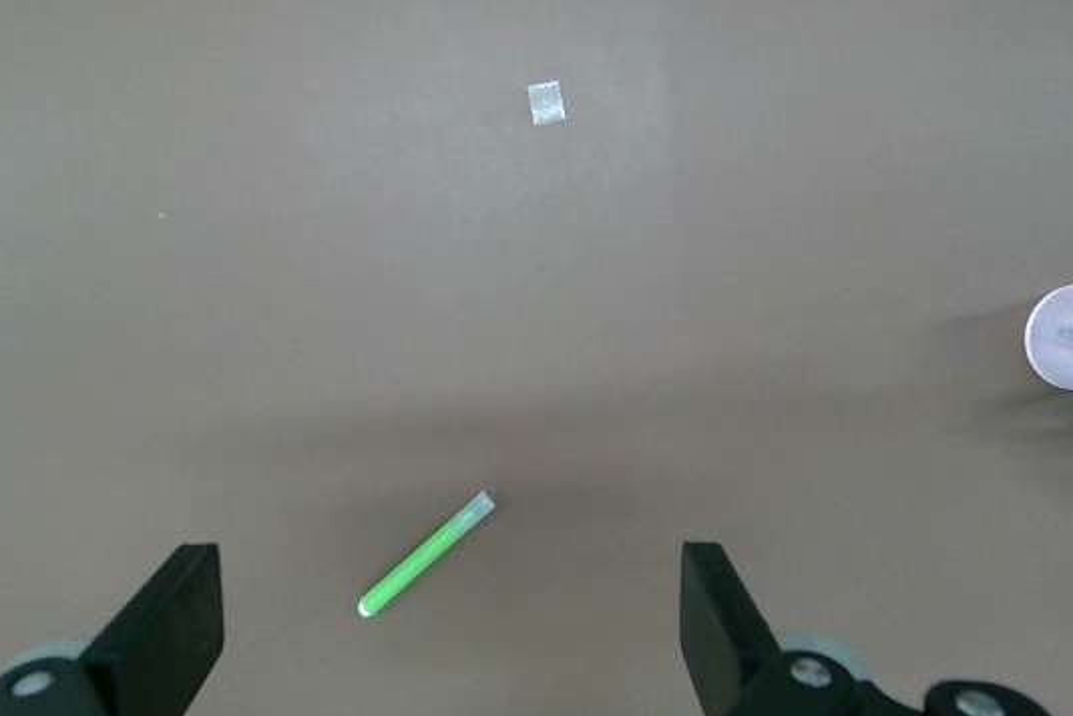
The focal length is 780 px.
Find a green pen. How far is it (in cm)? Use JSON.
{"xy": [481, 505], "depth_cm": 59.4}
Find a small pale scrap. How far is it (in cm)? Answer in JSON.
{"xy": [543, 95], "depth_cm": 58.6}
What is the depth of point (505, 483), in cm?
59.9
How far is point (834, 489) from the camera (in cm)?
59.9
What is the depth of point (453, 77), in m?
0.586
